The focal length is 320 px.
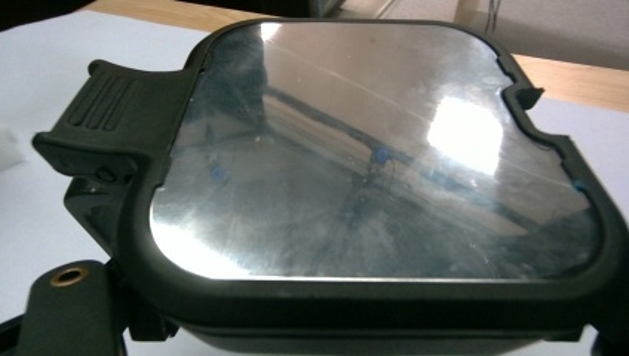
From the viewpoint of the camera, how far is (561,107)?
0.240m

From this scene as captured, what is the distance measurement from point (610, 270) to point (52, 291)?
111mm

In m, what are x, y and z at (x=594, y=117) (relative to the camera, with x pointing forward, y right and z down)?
(0.231, 0.202, -0.043)

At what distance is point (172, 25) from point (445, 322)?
463 mm

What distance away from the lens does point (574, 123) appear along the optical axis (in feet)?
0.749

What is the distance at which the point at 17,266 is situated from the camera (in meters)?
0.192

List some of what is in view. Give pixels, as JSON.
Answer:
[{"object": "dark lidded box", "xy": [371, 171]}]

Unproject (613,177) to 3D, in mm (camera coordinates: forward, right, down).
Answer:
(197, 184, 0)

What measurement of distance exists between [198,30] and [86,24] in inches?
5.62

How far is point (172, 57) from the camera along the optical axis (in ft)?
1.104

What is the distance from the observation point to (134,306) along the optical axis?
0.234 ft

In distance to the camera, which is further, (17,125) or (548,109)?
(17,125)

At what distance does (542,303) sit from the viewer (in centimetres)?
6.1

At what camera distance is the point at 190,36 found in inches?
14.25

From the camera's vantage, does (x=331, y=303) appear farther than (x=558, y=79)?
No

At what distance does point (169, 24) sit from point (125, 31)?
0.180ft

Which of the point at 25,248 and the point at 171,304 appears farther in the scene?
the point at 25,248

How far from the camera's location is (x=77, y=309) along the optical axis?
0.059m
